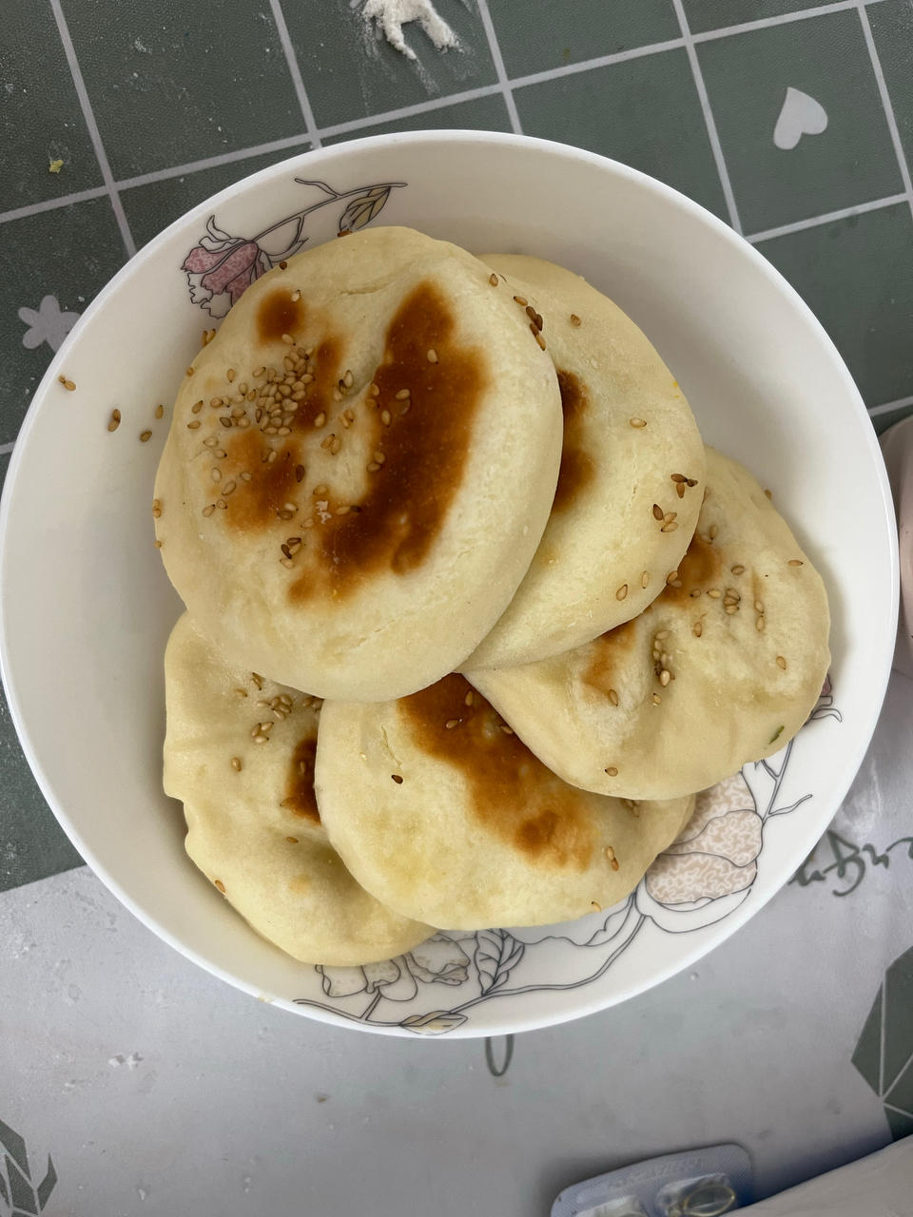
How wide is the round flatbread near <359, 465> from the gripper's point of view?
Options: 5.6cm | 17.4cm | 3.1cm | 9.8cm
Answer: 9.8cm
